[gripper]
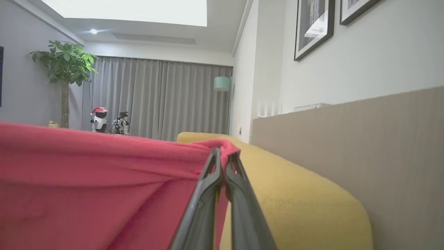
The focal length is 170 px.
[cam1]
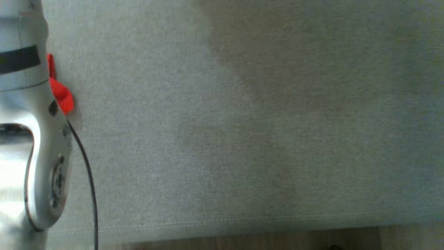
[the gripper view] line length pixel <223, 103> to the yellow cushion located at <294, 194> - 3.35 m
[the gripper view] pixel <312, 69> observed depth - 1.14 m
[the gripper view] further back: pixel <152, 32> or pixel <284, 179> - pixel <152, 32>
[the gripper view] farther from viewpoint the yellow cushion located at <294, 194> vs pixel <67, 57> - pixel <67, 57>
